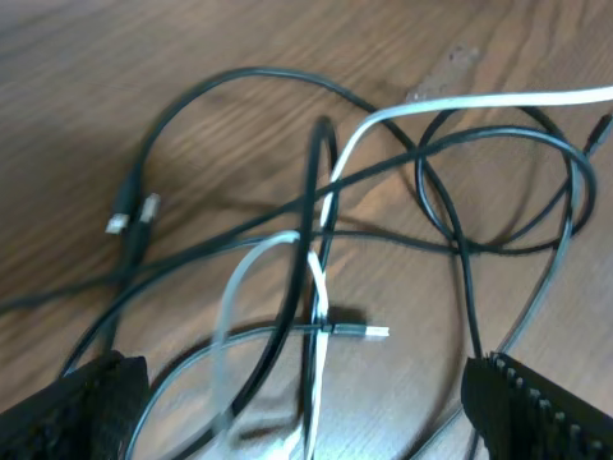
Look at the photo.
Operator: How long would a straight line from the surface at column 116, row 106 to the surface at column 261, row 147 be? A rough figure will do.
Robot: 0.08 m
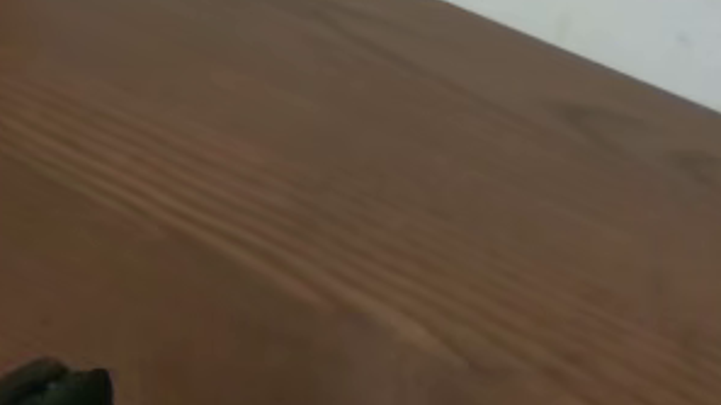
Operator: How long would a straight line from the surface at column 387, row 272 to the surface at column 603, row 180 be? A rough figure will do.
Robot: 0.17 m
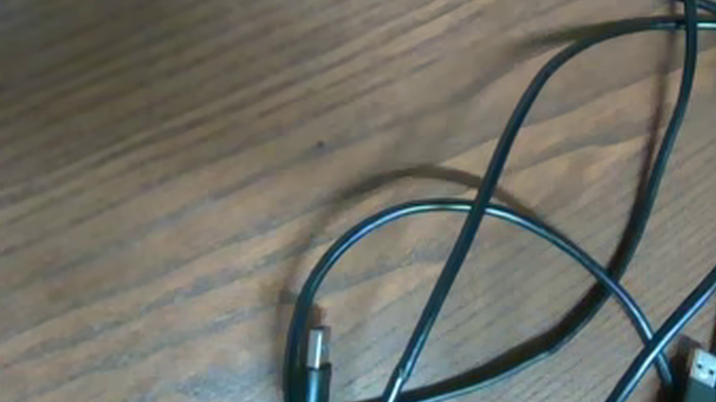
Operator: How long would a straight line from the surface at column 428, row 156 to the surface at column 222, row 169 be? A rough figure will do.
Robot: 0.07 m
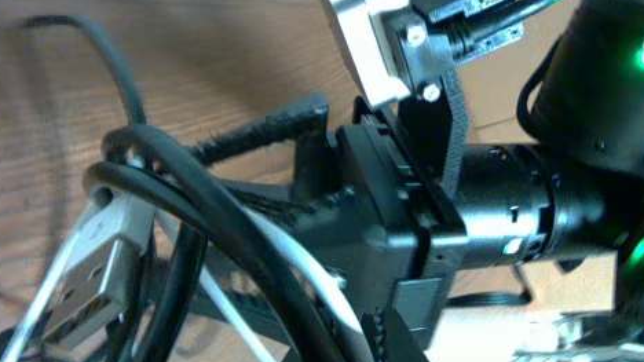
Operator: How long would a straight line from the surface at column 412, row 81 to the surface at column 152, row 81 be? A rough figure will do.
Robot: 0.31 m
